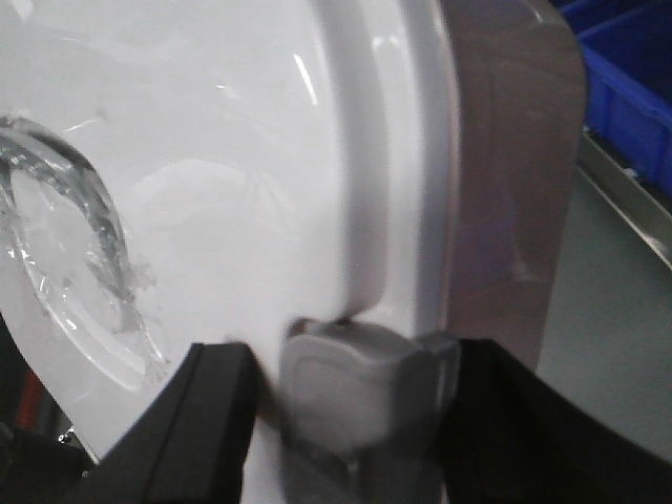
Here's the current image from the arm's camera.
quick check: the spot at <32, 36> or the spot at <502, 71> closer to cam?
spot at <502, 71>
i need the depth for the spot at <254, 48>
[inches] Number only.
3.4
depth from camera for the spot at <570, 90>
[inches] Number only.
3.8
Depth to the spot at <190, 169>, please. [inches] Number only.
4.2
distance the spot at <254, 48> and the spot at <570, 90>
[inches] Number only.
2.3
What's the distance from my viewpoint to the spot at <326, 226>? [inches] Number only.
3.4
